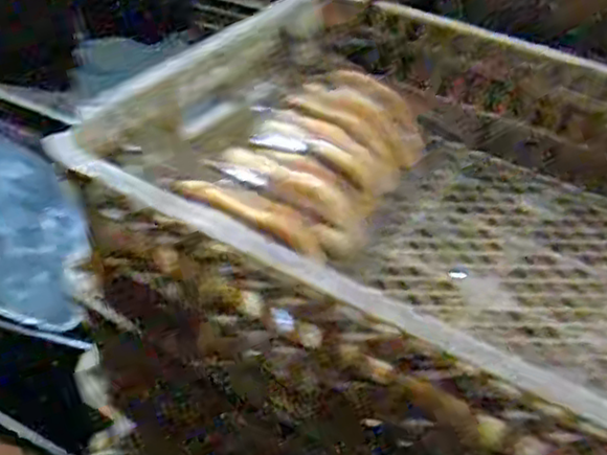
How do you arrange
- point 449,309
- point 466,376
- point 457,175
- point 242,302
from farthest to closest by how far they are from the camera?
point 457,175, point 449,309, point 242,302, point 466,376

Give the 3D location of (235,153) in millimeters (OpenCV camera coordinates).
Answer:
(-58, -63, 640)

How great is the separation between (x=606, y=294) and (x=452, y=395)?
0.27 m

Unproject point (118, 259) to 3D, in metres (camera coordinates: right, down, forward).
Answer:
(-0.136, 0.024, 0.553)

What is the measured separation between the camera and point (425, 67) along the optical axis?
789mm

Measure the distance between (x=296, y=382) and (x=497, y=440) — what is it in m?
0.14

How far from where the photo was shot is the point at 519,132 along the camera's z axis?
2.558 feet

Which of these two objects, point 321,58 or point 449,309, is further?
point 321,58

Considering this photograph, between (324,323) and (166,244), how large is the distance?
12.6 centimetres

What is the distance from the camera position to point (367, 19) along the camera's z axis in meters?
0.78

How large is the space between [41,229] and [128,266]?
476mm

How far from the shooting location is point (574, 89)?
741 millimetres

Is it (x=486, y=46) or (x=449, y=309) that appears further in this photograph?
(x=486, y=46)

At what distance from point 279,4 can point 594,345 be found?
1.391ft

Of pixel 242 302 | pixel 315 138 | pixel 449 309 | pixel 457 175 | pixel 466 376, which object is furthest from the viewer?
pixel 457 175

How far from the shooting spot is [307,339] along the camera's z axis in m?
0.48

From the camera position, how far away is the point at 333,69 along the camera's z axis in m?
0.78

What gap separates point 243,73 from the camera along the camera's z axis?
72.3cm

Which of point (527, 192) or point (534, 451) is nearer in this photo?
point (534, 451)

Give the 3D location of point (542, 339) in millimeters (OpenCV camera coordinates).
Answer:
(186, 87, 604)

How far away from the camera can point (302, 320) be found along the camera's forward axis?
1.570 feet

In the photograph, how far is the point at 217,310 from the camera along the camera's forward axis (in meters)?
0.52

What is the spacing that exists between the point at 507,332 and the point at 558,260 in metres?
0.11
